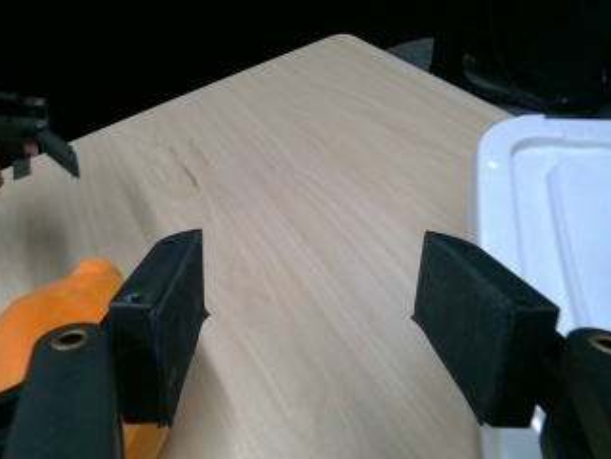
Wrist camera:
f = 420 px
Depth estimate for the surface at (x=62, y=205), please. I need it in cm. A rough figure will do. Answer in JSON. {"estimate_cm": 45}
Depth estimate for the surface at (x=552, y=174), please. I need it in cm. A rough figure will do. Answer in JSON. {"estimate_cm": 23}
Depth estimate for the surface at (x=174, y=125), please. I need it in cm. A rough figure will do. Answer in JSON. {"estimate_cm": 54}
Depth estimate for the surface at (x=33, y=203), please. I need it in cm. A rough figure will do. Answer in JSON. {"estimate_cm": 46}
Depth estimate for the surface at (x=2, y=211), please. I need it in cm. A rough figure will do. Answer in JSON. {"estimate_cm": 45}
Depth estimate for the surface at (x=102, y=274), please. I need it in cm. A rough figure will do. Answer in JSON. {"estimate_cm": 27}
